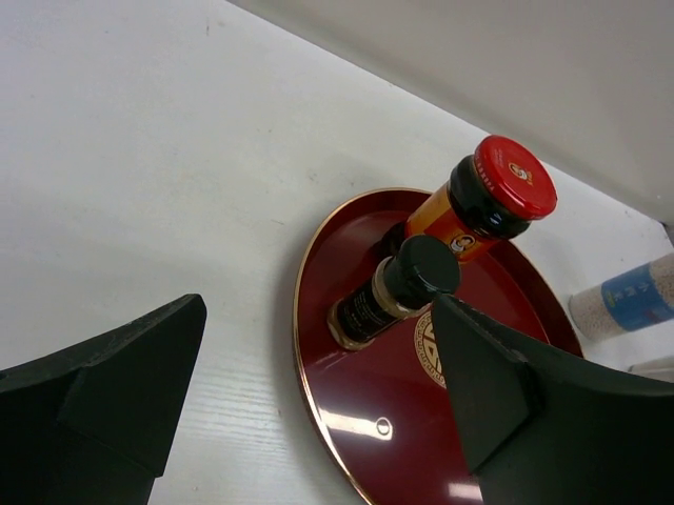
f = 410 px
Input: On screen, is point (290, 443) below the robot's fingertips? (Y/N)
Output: Y
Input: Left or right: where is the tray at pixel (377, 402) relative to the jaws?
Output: right
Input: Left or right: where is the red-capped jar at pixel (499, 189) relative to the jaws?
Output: right
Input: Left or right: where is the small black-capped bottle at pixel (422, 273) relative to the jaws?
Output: right
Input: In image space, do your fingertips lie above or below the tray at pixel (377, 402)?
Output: above
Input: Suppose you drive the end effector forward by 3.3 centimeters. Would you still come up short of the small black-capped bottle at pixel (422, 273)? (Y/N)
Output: Y
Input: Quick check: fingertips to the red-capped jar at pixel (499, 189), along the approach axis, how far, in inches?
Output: 4 inches
